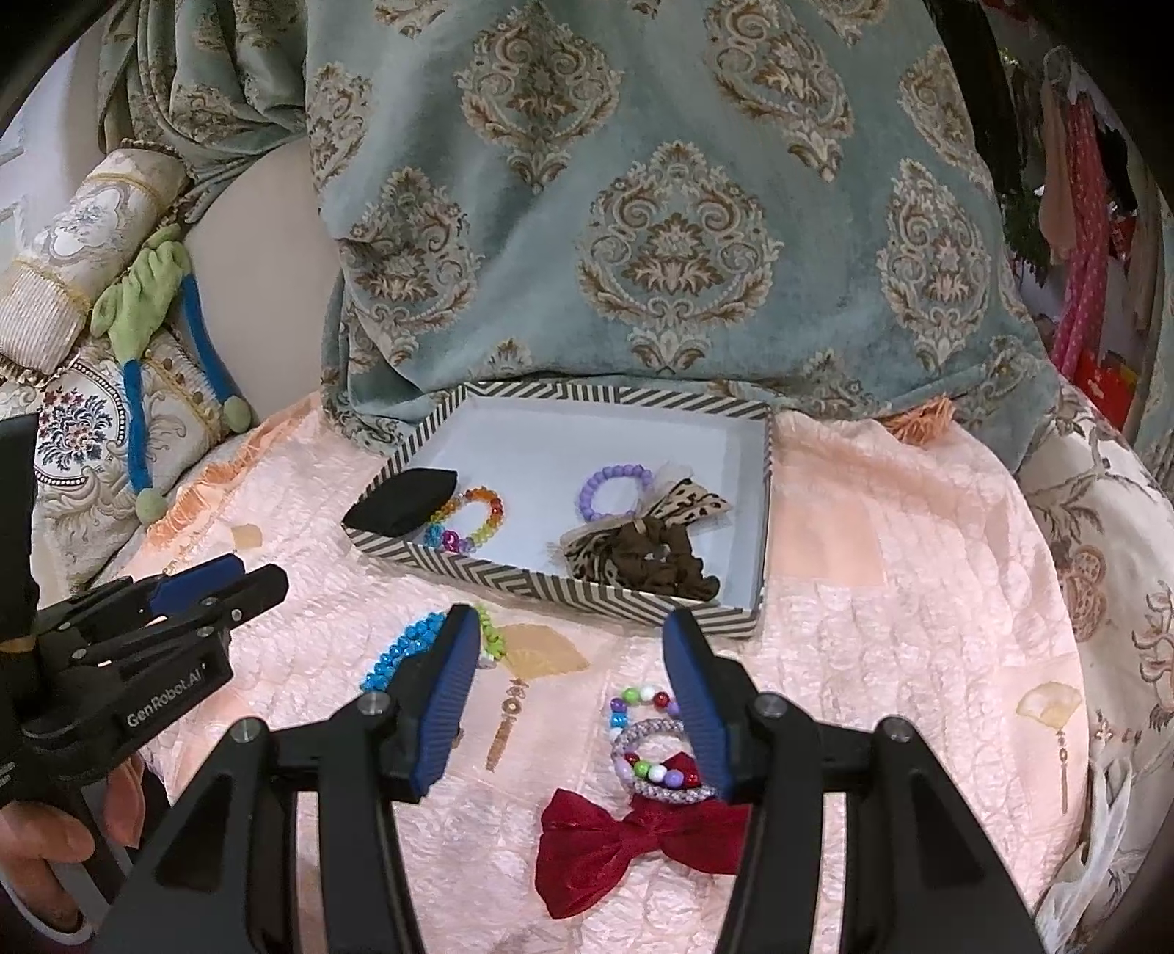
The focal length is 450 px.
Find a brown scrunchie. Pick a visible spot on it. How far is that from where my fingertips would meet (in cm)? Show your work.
Where the fingertips would meet: at (571, 624), depth ≈ 12.9 cm
Brown scrunchie: at (642, 561), depth ≈ 28.9 cm
Forward = object depth - fingertip depth = 28.9 - 12.9 = 16.0 cm
Right of the fingertips ≈ 4.8 cm
Down from the fingertips ≈ 0.3 cm
Straight-line distance = √(forward² + right² + down²) = √(16.0² + 4.8² + 0.3²) = 16.7 cm
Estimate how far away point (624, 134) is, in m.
0.368
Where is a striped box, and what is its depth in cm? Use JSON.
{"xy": [593, 597], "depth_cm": 27.5}
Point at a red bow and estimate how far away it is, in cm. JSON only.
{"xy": [588, 849], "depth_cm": 15.7}
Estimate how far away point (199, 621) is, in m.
0.116
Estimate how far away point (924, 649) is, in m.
0.211
